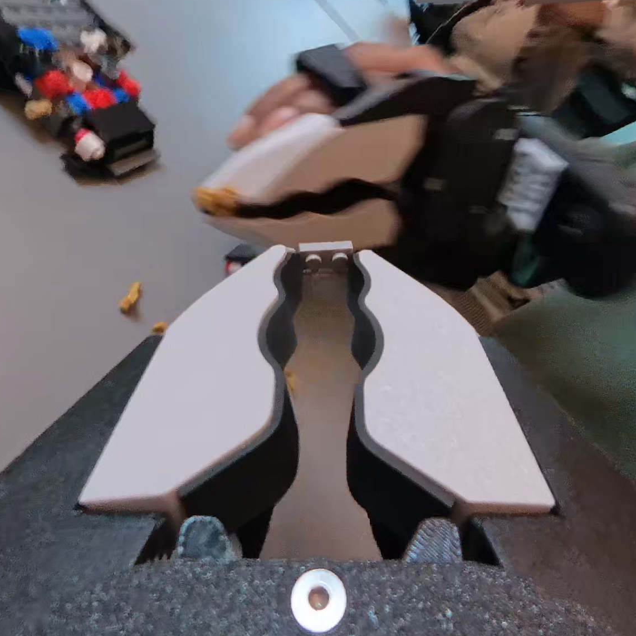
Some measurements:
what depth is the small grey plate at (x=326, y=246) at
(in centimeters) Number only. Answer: 13.2
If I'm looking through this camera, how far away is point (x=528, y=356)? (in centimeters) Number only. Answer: 29.1
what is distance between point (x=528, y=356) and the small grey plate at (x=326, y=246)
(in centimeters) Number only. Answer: 21.3
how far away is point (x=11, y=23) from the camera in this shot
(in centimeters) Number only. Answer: 16.9
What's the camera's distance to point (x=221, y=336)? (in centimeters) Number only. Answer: 9.4
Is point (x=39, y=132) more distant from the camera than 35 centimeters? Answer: no
